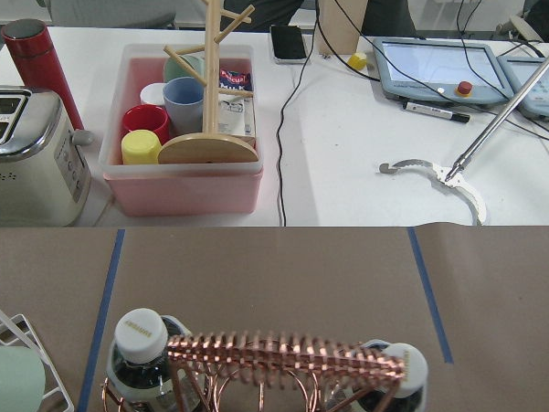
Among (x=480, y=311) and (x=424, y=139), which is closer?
(x=480, y=311)

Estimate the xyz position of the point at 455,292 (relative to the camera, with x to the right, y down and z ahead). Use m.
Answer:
(0.232, 0.111, 0.540)

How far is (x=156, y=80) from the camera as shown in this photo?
83.1 centimetres

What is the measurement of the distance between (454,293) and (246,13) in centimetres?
54.7

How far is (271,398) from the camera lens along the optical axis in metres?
0.449

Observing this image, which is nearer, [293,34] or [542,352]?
[542,352]

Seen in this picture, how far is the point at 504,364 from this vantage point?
48.5cm

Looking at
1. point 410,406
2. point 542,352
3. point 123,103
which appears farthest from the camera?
point 123,103

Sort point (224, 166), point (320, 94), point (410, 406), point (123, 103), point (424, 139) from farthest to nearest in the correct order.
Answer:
point (320, 94)
point (424, 139)
point (123, 103)
point (224, 166)
point (410, 406)

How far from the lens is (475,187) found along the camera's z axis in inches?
31.70

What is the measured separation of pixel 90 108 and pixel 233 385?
654mm

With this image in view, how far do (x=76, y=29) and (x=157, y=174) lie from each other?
64.9 centimetres

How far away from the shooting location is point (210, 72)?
702mm

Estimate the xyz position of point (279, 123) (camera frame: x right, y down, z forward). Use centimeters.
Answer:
(1.0, -17.0, 88.4)

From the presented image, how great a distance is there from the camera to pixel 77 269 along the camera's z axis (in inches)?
20.76

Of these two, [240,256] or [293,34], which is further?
[293,34]

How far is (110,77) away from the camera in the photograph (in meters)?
0.934

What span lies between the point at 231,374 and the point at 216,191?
51.4cm

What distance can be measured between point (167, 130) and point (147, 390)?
0.521 m

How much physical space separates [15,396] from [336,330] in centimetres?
32.4

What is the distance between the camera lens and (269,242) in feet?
1.876

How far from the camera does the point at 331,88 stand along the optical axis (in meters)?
0.971

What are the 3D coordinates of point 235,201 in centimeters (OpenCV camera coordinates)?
(-6.4, -0.7, 69.8)
